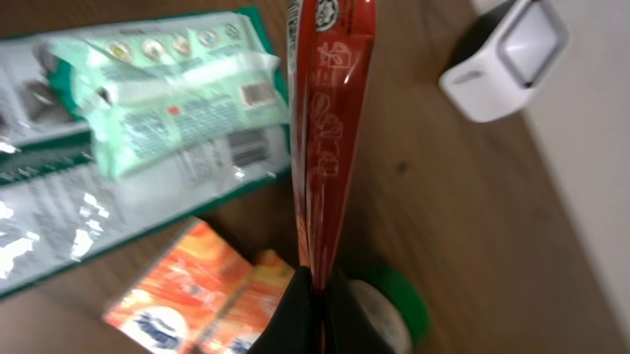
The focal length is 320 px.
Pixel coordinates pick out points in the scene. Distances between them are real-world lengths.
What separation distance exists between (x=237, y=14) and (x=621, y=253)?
2.131ft

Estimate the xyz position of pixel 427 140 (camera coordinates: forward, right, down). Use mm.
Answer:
(359, 130, -40)

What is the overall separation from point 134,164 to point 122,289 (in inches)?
3.13

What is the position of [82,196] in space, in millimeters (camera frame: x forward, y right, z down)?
(182, -132, 12)

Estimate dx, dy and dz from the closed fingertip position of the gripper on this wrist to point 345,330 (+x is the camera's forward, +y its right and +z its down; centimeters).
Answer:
(-3.6, 0.6, -0.6)

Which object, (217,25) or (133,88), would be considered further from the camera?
(217,25)

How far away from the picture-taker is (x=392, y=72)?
343mm

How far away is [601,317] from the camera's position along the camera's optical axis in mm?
534

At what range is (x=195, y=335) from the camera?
0.631ft

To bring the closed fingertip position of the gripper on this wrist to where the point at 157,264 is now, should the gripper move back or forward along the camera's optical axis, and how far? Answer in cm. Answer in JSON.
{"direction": "forward", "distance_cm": 9.0}

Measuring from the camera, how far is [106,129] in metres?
0.18

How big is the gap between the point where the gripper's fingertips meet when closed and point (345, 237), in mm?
195

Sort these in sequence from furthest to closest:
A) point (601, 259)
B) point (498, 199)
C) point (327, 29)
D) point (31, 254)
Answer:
point (601, 259), point (498, 199), point (31, 254), point (327, 29)

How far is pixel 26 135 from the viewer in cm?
17.0

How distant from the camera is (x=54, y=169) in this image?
176 mm

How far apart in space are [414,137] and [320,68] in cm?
28.9

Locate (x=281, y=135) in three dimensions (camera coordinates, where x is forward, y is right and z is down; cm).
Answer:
(24.7, -2.4, -3.1)

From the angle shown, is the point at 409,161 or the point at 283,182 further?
the point at 409,161

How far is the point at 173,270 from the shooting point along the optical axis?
0.19m

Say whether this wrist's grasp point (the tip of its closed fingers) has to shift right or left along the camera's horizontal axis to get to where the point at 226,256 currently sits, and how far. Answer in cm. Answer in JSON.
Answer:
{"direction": "left", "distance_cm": 5.4}

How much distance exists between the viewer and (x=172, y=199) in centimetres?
20.7

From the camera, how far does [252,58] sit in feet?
0.72

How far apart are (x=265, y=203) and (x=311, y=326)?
183 mm

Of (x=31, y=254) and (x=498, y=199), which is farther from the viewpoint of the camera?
(x=498, y=199)

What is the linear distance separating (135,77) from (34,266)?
118mm

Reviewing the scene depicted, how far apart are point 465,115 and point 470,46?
0.267ft

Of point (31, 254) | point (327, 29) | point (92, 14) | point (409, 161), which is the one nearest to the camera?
point (327, 29)
